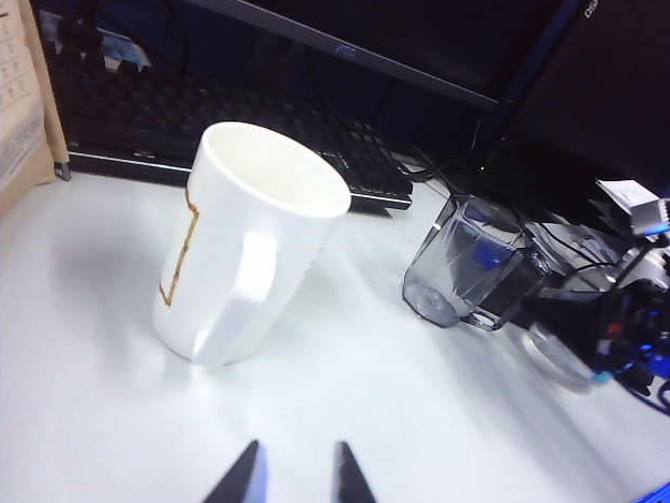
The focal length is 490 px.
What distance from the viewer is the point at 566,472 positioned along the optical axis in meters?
0.36

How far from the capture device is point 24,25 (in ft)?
0.96

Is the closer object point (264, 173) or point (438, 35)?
point (264, 173)

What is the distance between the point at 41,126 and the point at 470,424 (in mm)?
360

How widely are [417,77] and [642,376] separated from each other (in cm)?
42.0

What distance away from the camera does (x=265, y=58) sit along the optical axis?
561 millimetres

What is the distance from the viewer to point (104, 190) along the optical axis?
0.38 m

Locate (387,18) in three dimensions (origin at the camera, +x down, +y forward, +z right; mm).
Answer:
(-241, 506, 55)

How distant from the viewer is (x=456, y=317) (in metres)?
0.44

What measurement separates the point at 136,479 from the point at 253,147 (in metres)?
0.18

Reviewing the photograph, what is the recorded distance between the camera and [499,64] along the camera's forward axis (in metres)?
0.65

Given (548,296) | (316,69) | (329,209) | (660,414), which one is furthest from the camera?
(316,69)

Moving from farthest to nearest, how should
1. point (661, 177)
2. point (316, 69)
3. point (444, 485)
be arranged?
point (661, 177), point (316, 69), point (444, 485)

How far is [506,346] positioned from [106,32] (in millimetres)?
521

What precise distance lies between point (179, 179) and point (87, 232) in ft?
0.34

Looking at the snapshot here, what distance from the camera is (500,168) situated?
735 millimetres

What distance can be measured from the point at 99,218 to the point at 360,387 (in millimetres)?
218

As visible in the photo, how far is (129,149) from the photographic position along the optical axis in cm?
39.0

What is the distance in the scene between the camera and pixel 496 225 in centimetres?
39.3

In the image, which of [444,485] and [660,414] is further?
[660,414]

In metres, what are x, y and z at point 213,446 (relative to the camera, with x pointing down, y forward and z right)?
(0.100, 0.252, -0.062)

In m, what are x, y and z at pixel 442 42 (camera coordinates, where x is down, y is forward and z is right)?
(-0.245, 0.570, 0.125)

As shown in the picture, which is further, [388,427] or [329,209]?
[388,427]
